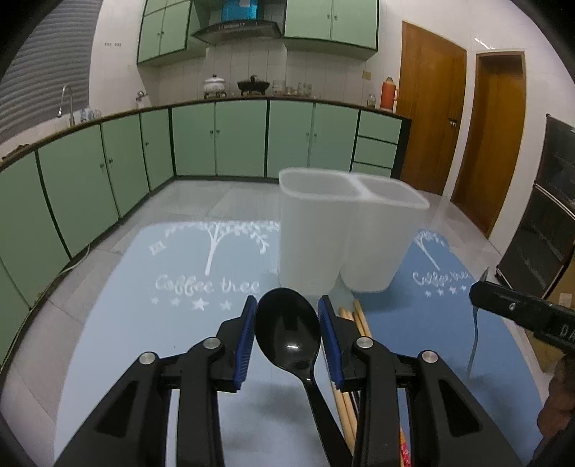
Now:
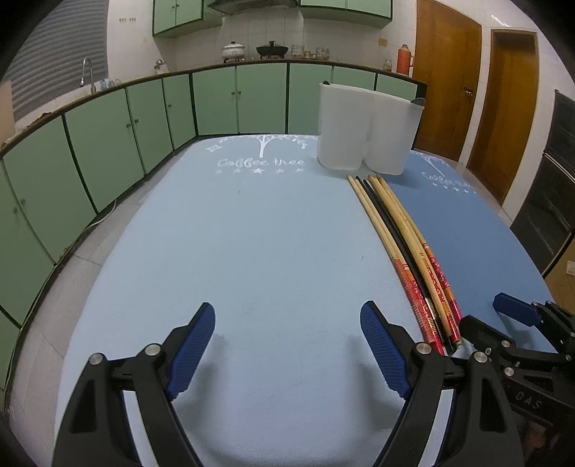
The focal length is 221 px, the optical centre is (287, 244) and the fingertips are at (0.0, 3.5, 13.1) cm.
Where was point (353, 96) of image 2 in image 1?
[327, 204]
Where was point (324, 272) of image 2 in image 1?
out of view
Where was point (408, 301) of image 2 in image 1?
out of view
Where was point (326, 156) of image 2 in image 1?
[289, 274]
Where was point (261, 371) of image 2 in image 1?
out of view
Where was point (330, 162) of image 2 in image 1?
[294, 283]
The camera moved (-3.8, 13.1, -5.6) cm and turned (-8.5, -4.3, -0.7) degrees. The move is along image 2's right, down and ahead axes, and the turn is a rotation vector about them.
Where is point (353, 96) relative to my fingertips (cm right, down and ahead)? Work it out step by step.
Match in image 1: (327, 204)
Lens distortion: too large to triangulate
Estimated depth ≈ 22.0 cm
Right of the camera ≈ 8.3 cm
Down from the camera ≈ -18.4 cm
From the fingertips = (right, down, depth) - fingertips = (8.3, -18.4, 22.0) - (0.0, 3.5, 13.1) = (8.3, -21.9, 8.9) cm
Between the fingers? no
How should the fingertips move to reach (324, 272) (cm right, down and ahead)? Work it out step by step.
Match in image 1: out of view, so can't triangulate
Estimated depth ≈ 17.0 cm
Right of the camera = (x - centre x) · depth / focal length = (324 - 287) · 17.0 / 221 = 2.8 cm
Down from the camera = (y - centre y) · depth / focal length = (272 - 244) · 17.0 / 221 = 2.2 cm
From the fingertips = (right, down, depth) - fingertips = (2.8, 2.2, 17.0) - (0.0, 3.5, 13.1) = (2.8, -1.3, 3.9) cm
Between the fingers? no
